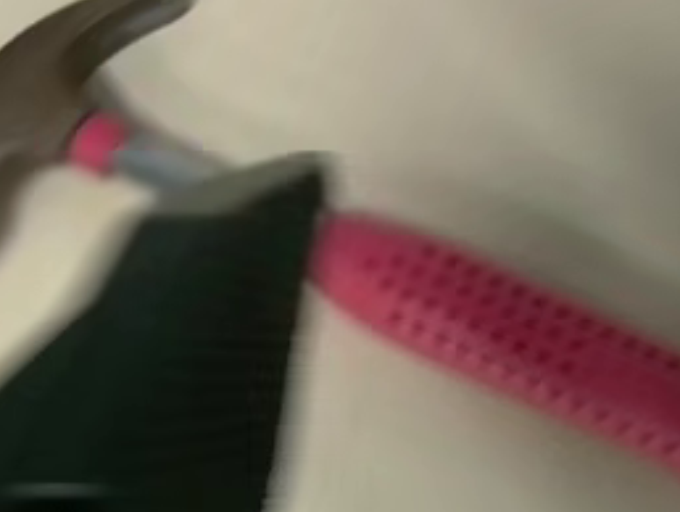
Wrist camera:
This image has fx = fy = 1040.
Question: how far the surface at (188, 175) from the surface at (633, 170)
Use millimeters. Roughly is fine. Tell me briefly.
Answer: Approximately 89 mm.

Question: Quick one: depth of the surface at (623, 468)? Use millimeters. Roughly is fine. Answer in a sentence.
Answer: It's roughly 194 mm from the lens.

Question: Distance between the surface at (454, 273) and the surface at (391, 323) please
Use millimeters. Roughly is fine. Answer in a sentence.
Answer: That's roughly 15 mm.

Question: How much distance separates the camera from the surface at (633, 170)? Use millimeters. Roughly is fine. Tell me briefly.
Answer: Roughly 205 mm.

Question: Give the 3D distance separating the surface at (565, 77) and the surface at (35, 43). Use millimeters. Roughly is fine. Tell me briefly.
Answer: 106 mm

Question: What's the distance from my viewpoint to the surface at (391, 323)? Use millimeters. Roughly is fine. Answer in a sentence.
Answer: It's about 196 mm away.

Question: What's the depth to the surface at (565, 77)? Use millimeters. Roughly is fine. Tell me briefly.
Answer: Approximately 212 mm.

